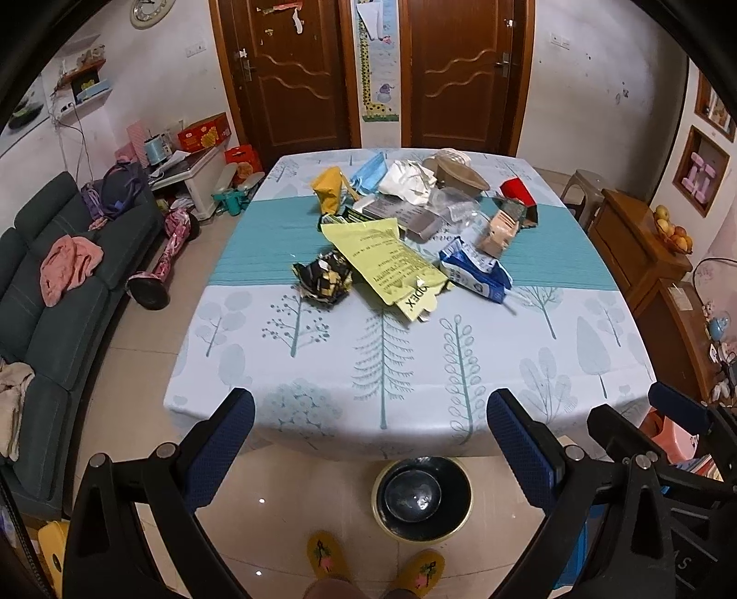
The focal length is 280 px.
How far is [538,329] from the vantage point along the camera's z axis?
11.93 inches

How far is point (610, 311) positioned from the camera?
0.307 m

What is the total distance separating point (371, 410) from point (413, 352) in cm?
7.7

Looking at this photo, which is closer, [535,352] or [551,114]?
[535,352]

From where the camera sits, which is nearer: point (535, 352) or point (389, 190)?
point (535, 352)

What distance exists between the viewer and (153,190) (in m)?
1.444

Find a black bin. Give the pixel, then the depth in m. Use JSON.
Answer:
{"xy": [422, 500], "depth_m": 0.715}

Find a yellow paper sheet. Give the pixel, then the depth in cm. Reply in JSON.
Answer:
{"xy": [387, 263], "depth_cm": 32.1}

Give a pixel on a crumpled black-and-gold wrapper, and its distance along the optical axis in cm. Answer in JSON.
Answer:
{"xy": [325, 279], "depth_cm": 30.2}

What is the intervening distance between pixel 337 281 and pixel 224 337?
0.161 meters

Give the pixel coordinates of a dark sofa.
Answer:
[75, 329]

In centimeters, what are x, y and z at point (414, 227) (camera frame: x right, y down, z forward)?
(6.8, -12.1, 39.2)

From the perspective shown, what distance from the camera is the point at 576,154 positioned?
5.456ft

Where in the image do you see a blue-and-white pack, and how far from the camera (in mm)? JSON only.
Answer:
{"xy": [475, 277], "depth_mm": 320}

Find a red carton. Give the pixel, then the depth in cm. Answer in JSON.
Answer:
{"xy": [516, 190], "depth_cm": 41.4}

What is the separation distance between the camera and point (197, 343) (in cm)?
32.0

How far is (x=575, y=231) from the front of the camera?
417 millimetres

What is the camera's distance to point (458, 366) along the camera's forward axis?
28.5 centimetres

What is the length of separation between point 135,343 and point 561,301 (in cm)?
168.3

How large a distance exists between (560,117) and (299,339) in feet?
8.201

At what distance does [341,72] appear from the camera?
1.475 meters

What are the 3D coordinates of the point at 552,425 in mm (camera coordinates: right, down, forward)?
(205, 126, 247)
